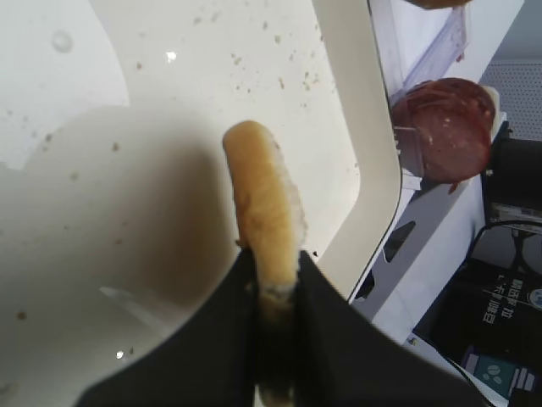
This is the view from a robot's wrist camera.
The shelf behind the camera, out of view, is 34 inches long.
- how about the tray located at (372, 153), is it farther than 0.2 m from the camera
Write 1 for yes and 0 for no.
= 1
- Distance, the point at (91, 179) to the tray located at (372, 153), in m? Digits only.
= 0.172
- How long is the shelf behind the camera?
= 34 inches
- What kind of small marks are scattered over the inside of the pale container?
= Spots
- Please tell me the depth of the point at (133, 337) as seen from the camera. I need it in m. Digits only.
= 0.154
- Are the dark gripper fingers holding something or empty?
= They are holding a long golden-brown item.
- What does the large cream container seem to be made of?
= It seems to be made of plastic.
- hey which is further back, the point at (91, 179) or the point at (473, 365)
= point at (473, 365)
